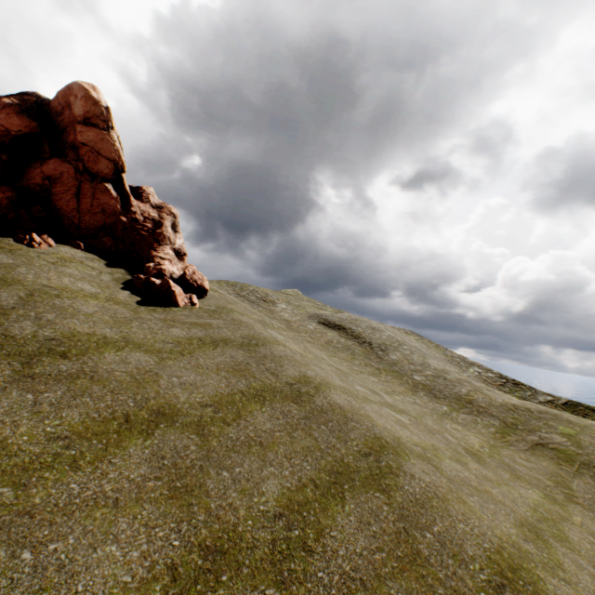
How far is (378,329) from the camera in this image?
35.5m

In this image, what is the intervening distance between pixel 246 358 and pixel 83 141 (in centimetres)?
1313

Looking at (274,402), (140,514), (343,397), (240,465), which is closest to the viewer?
(140,514)

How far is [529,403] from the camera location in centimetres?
2397

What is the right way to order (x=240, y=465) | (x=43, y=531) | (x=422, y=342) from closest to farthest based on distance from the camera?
1. (x=43, y=531)
2. (x=240, y=465)
3. (x=422, y=342)

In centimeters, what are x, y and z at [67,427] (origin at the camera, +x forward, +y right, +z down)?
(586, -453, 255)

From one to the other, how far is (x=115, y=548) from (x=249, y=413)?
12.7 ft

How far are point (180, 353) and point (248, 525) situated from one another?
5.61m

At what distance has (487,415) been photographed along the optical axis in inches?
816

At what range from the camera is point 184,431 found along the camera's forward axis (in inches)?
264

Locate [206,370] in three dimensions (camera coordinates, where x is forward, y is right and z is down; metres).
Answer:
(9.13, -2.78, 2.24)

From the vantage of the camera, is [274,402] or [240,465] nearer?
[240,465]

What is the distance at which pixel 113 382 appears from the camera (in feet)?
23.8

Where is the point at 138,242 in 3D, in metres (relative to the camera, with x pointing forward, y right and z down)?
(16.03, -8.54, -2.98)

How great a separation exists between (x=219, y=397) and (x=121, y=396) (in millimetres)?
2360

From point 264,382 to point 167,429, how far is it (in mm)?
3401

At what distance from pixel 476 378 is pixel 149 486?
4406 centimetres

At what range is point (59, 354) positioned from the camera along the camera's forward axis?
742cm

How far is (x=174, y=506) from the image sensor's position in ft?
17.1

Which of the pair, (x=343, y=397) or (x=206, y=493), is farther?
(x=343, y=397)

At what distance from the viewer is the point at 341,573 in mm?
4957

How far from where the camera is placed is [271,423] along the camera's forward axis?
7.82 meters

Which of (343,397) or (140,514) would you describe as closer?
(140,514)
